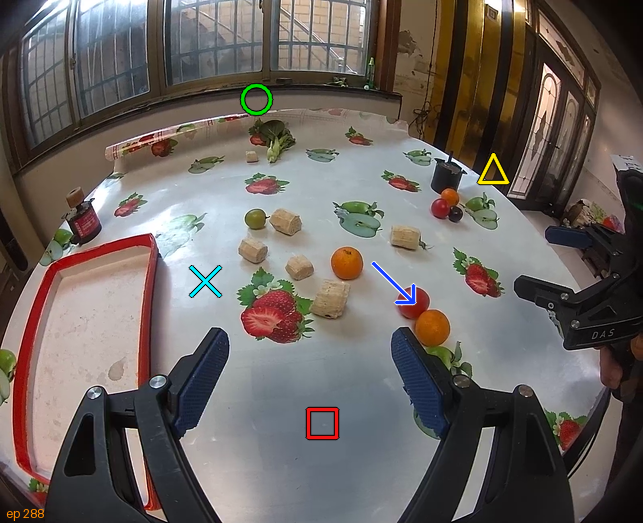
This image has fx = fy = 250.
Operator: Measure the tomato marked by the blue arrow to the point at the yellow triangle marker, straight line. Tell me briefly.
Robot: Around 1607 mm.
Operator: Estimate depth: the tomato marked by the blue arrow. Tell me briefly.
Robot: Close to 216 mm.
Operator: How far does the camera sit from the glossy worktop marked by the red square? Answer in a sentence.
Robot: The camera is 159 mm from the glossy worktop marked by the red square.
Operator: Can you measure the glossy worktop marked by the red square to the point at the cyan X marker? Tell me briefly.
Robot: Just about 184 mm.
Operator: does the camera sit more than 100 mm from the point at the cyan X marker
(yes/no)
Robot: yes
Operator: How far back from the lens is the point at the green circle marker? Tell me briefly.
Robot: Approximately 1070 mm.
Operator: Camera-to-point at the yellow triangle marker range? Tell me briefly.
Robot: 1186 mm, roughly.
